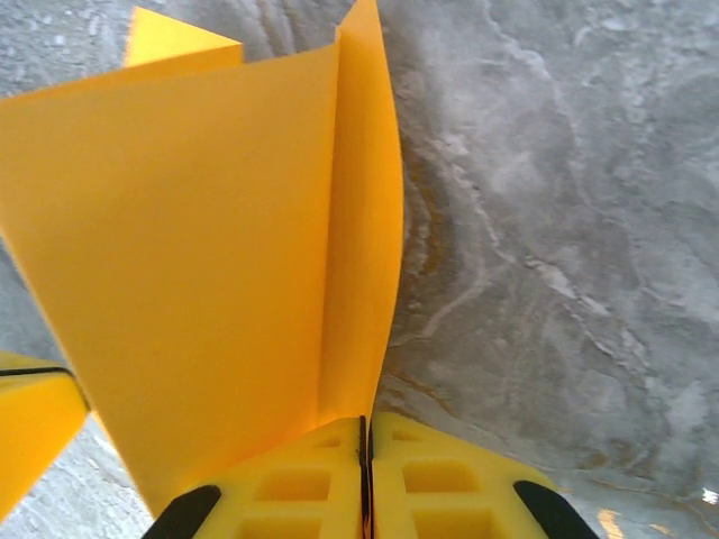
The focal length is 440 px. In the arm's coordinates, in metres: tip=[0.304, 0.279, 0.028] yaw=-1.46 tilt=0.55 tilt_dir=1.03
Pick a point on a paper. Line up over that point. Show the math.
Paper: at (178, 190)
Spot straight below the gripper: (387, 413)
Gap right in the picture: about -0.027 m
Gap up in the picture: about 0.052 m
Picture right, in the arm's axes = (cos(yaw), sin(yaw)) = (cos(-1.46), sin(-1.46)) = (0.111, -0.994)
Picture up, in the arm's axes = (-sin(yaw), cos(yaw)) = (0.994, 0.111)
Move = gap right * picture right + gap up * picture up = -0.027 * (0.111, -0.994) + 0.052 * (0.994, 0.111) = (0.049, 0.033) m
Goal = tip + move = (0.304, 0.279) + (0.049, 0.033) = (0.353, 0.312) m
Distance to move = sqrt(0.049^2 + 0.033^2) = 0.059 m
Lined up before the move (within 0.02 m)? 0.059 >= 0.02, so no
